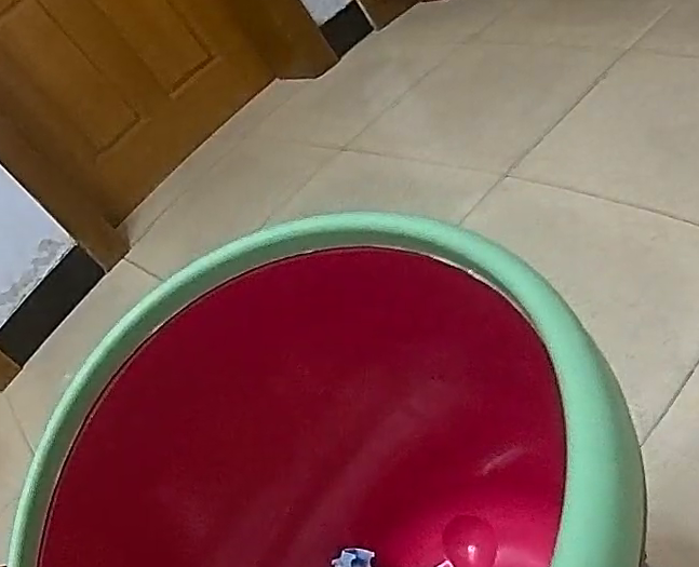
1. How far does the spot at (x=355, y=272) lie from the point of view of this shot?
258mm
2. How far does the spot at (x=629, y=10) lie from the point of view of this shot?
1489mm
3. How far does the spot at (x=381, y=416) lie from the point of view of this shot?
327mm
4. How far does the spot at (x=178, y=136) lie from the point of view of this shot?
2061mm
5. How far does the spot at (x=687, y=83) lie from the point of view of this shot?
1159mm
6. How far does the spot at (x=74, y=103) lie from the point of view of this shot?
1824mm
